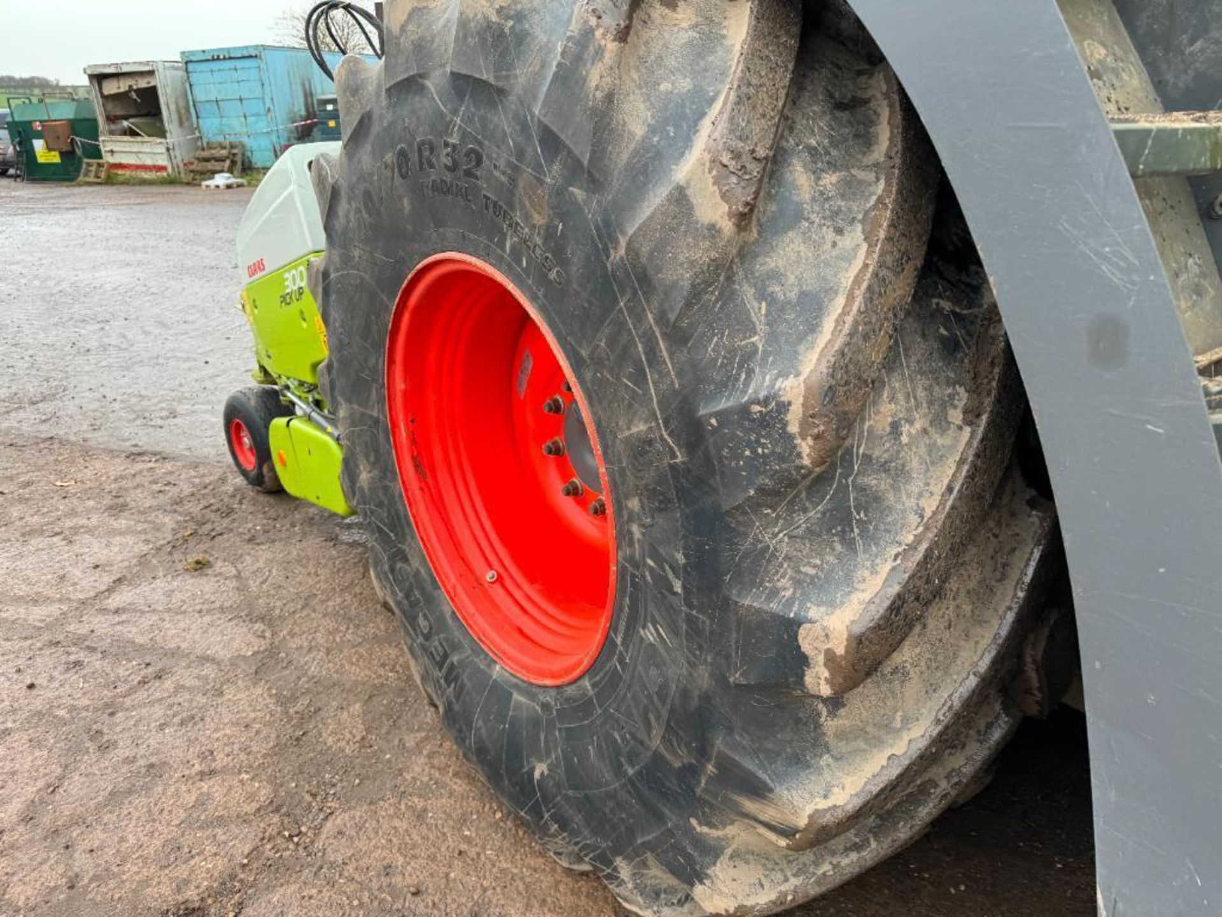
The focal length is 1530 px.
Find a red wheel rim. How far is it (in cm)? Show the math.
Pixel: (500, 471)
Edges: (438, 258), (562, 684)
Apparent size = √((562 - 438)² + (684 - 258)²) = 444 px
Actual size ≈ 95.0 cm
Depth = focal length · actual size / apparent size = 1530 · 95.0 / 444 = 327.4 cm
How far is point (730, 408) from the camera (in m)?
2.395
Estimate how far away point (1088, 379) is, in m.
2.026
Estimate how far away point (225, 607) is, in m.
4.217
